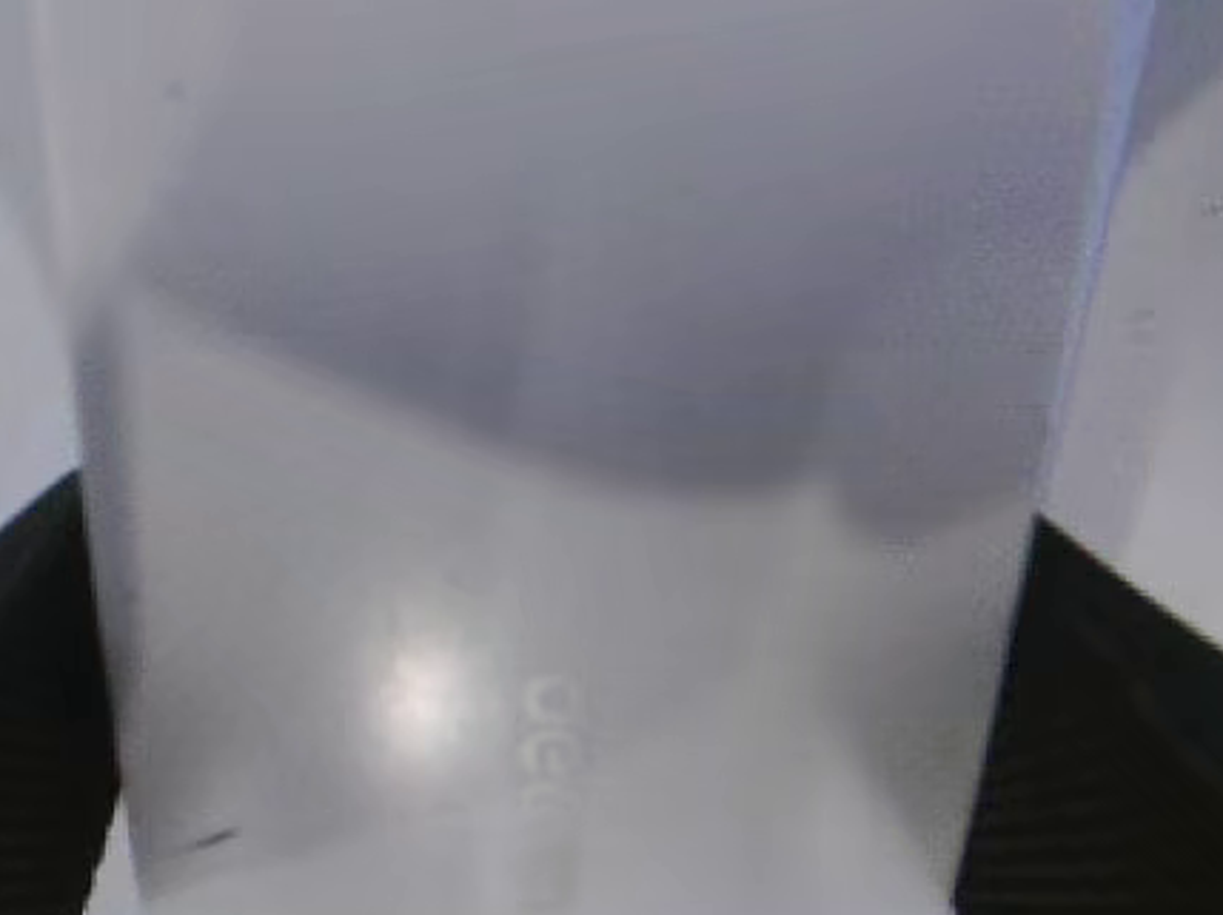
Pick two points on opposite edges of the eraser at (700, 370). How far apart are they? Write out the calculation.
True size ≈ 6.4 cm
Edge pixels: (78, 370), (1056, 370)
Size in pixels = 1056 − 78 = 978 px
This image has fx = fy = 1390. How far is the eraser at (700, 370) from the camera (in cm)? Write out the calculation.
Depth = focal length × true size ÷ size in pixels = 1390 × 6.4 ÷ 978 = 9.1 cm
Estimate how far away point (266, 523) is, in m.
0.098
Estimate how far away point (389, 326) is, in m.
0.092
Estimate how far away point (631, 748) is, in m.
0.105
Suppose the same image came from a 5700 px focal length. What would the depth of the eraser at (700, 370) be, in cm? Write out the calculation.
Depth = focal length × true size ÷ size in pixels = 5700 × 6.4 ÷ 978 = 37.3 cm
